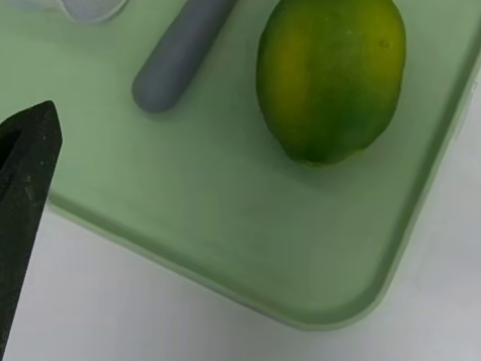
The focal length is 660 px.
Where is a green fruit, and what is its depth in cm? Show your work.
Location: (332, 42)
Edge pixels: (257, 68), (402, 68)
Size in the image = 402 - 257 = 145 px
Physical size ~ 6.0 cm
Depth = focal length * physical size / size in the image = 660 * 6.0 / 145 = 27.3 cm
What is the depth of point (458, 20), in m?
0.32
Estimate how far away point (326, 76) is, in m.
0.26
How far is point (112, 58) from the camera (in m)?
0.34
